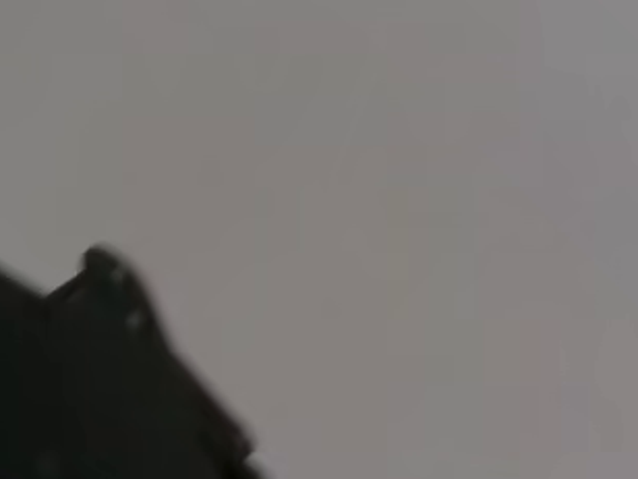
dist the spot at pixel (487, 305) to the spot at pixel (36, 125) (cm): 22
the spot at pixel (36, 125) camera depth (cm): 54
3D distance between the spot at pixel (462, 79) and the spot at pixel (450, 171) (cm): 3
